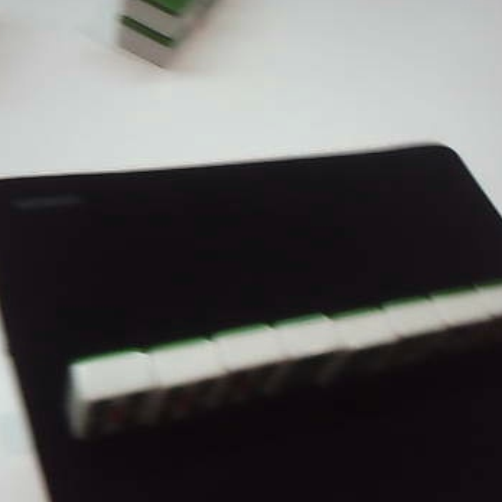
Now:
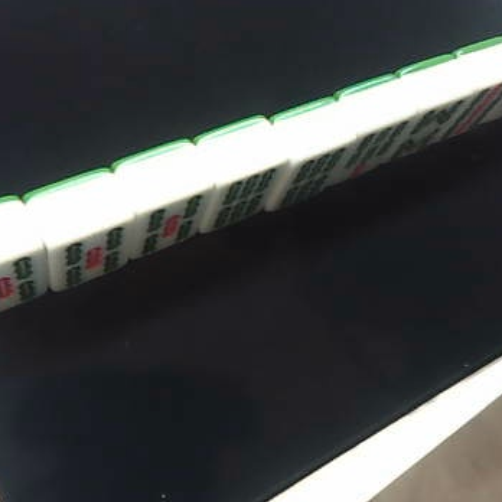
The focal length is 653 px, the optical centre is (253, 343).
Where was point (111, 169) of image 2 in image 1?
[210, 338]
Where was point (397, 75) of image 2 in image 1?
[429, 298]
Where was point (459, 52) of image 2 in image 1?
[478, 286]
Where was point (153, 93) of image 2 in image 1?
[241, 288]
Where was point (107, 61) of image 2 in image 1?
[210, 262]
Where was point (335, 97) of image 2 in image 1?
[380, 307]
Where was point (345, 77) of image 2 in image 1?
[388, 294]
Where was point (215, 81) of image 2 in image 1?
[288, 285]
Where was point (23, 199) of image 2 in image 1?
[147, 351]
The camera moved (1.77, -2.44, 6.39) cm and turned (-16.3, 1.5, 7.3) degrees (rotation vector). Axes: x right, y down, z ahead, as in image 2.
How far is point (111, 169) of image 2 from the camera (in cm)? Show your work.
Same point in image 1: (210, 338)
Lens distortion: small
Without the rotation = (210, 338) rotated by (16.3, -1.5, -7.3) degrees = (178, 154)
Shift in x = 178 - 111 = 67 px
Pixels from centre = 178 - 253 = -75 px
Depth = (focal length * move right - pixels from centre * move ahead) / shift = (653 * 1.77 - (-75) * 6.39) / 67 = (1155.81 - (-479.25)) / 67 = 1635.06 / 67 = 24.4 cm
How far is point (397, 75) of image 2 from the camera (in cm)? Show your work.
Same point in image 1: (429, 298)
Lens distortion: small
Without the rotation = (429, 298) rotated by (16.3, -1.5, -7.3) degrees = (402, 81)
Shift in y = 81 - 75 = 6 px, too small to triangulate
Depth ≈ 28.3 cm
